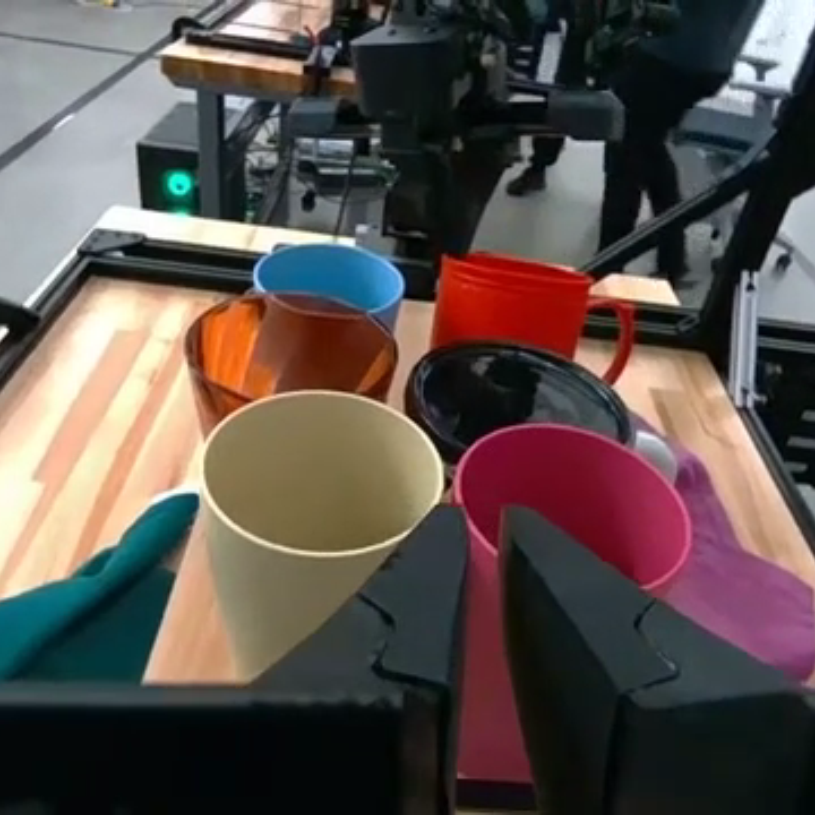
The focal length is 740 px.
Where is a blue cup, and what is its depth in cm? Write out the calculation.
Position in the image: (342, 272)
Edge pixels: (265, 256), (401, 297)
Span in pixels = sqrt((401 - 265)^2 + (297 - 256)^2) = 142 px
Actual span ≈ 7.7 cm
Distance from the camera = focal length * actual span / span in pixels = 740 * 7.7 / 142 = 40.1 cm
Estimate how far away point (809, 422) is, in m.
0.934
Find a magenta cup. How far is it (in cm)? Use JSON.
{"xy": [548, 467], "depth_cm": 26.1}
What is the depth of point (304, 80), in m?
1.648
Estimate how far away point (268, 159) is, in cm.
267.5
